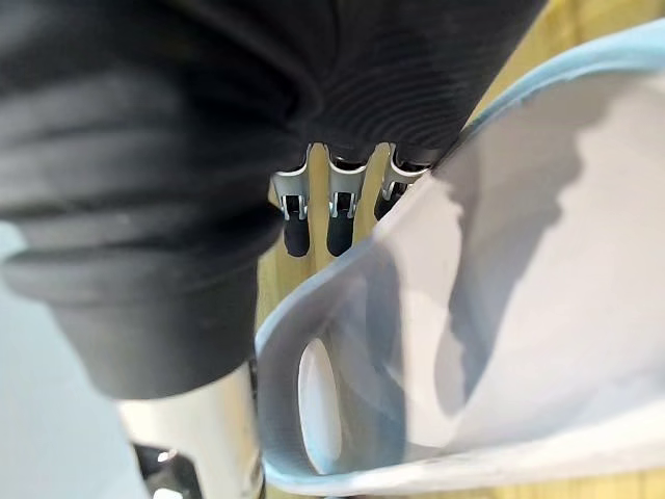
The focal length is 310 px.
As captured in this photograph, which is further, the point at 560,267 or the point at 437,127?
the point at 560,267

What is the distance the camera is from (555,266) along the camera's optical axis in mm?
121

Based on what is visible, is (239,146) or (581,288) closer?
(239,146)

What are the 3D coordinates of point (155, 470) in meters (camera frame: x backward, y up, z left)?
(-0.061, -0.041, 0.033)

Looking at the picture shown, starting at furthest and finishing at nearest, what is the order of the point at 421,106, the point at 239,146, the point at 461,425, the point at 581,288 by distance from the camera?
the point at 461,425 → the point at 581,288 → the point at 421,106 → the point at 239,146

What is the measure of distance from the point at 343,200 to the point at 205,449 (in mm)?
102

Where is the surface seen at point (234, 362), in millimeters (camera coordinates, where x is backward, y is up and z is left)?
(-62, -20, 18)

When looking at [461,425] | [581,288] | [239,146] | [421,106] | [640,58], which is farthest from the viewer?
[461,425]

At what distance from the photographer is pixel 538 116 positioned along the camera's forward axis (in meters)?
0.10

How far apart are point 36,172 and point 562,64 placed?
135mm

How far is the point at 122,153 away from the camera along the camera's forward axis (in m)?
0.04

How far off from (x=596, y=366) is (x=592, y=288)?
0.092 feet

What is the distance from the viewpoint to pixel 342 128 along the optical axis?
0.234 ft

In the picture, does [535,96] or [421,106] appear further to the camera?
[535,96]

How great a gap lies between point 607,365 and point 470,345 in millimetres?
47

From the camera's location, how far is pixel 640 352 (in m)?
0.10

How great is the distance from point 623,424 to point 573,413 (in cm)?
1.5

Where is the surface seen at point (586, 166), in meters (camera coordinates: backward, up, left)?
(-0.108, 0.033, -0.091)

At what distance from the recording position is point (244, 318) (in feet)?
0.20

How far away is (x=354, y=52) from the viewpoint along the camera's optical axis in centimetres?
4.9

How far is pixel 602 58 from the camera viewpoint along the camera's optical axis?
0.09 metres

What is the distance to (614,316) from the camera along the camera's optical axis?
0.11m

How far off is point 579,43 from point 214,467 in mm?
204
